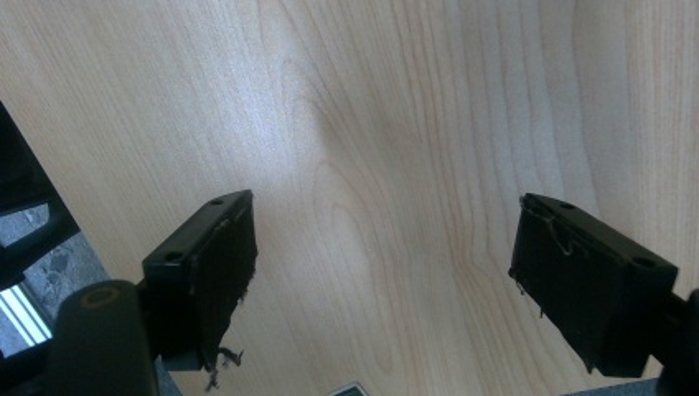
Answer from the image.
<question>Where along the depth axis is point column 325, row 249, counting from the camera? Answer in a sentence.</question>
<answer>Point column 325, row 249 is at a depth of 6.9 in.</answer>
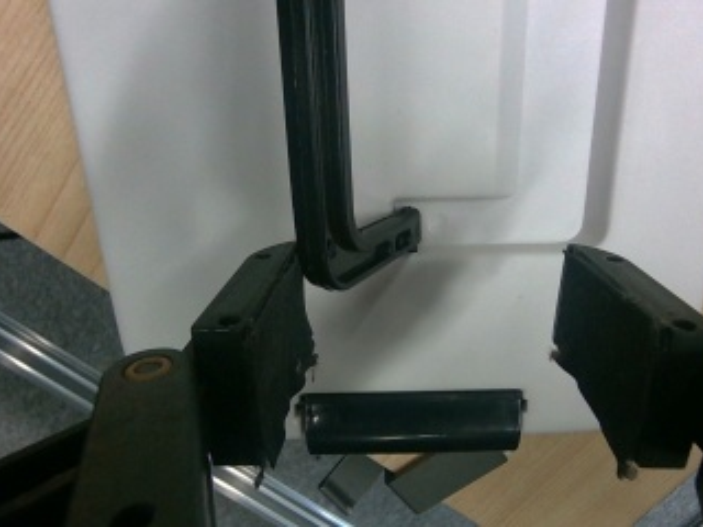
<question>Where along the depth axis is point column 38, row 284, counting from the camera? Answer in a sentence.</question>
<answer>Point column 38, row 284 is at a depth of 34.1 in.</answer>
